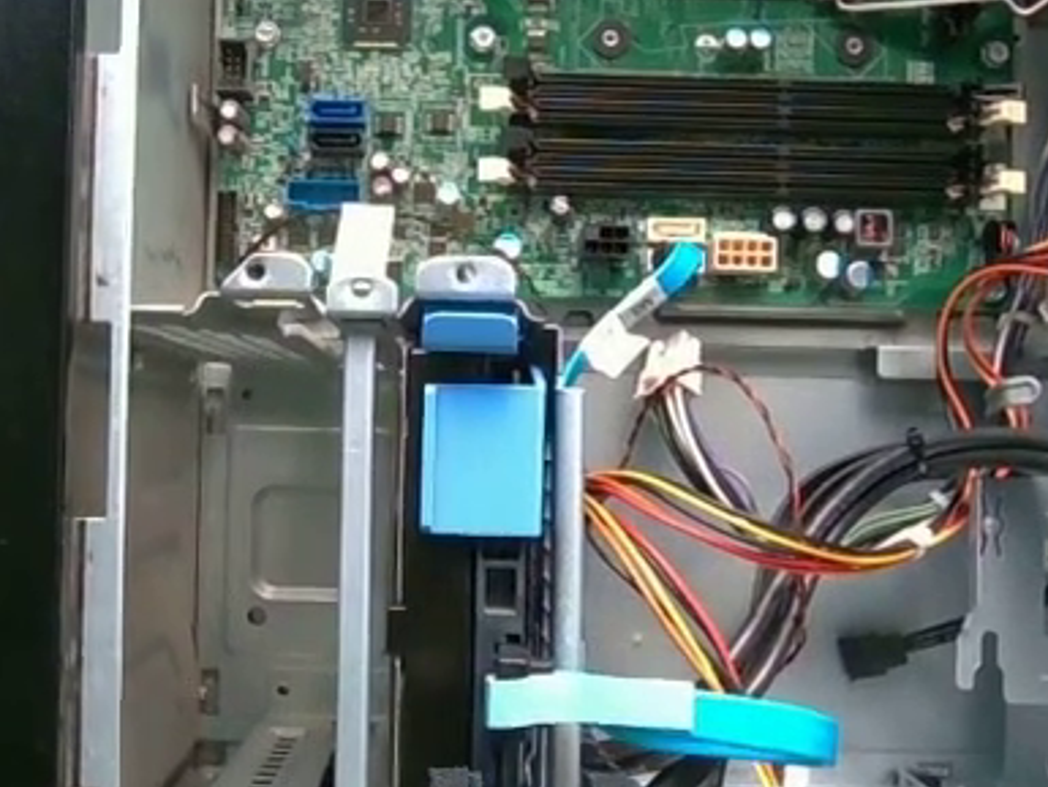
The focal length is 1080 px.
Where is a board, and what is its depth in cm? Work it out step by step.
Pixel: (374, 6)
Endpoints: (221, 25), (1011, 25)
Size in the image = 1011 - 221 = 790 px
True size ≈ 24.4 cm
Distance from the camera = focal length × true size / size in the image = 1080 × 24.4 / 790 = 33.4 cm
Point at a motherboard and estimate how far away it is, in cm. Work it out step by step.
Pixel: (537, 14)
Endpoints: (221, 27), (1013, 27)
Size in the image = 1013 - 221 = 792 px
True size ≈ 24.5 cm
Distance from the camera = focal length × true size / size in the image = 1080 × 24.5 / 792 = 33.4 cm
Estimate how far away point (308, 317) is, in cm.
21.2
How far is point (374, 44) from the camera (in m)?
0.330
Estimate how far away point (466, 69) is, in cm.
33.1
